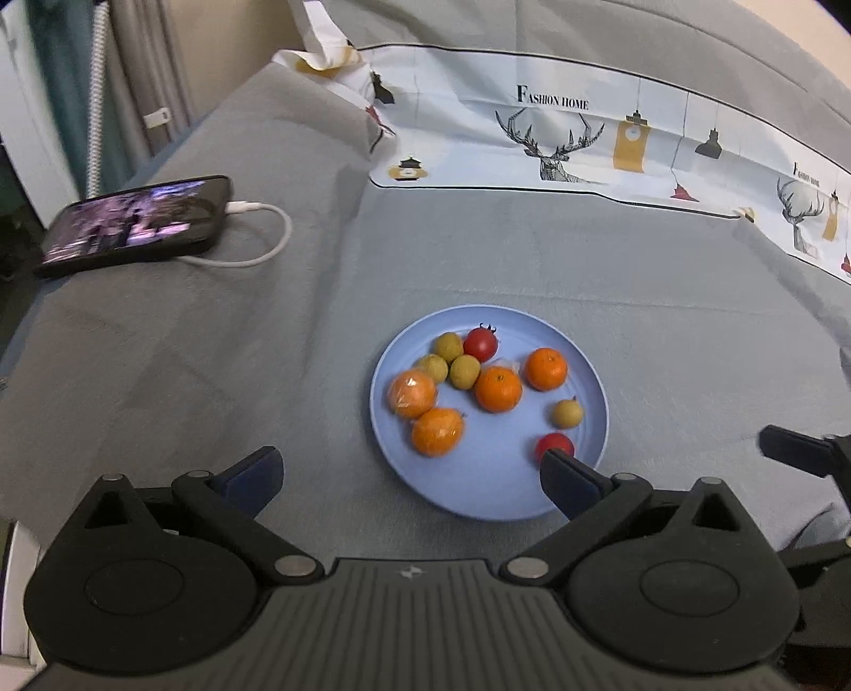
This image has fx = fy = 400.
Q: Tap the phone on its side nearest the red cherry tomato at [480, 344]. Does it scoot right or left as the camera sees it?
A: Left
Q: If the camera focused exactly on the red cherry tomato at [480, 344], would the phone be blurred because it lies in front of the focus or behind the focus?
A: In front of the focus
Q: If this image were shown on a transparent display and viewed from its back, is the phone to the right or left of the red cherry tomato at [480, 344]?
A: Right
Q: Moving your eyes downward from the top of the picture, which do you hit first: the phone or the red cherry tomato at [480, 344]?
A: The phone
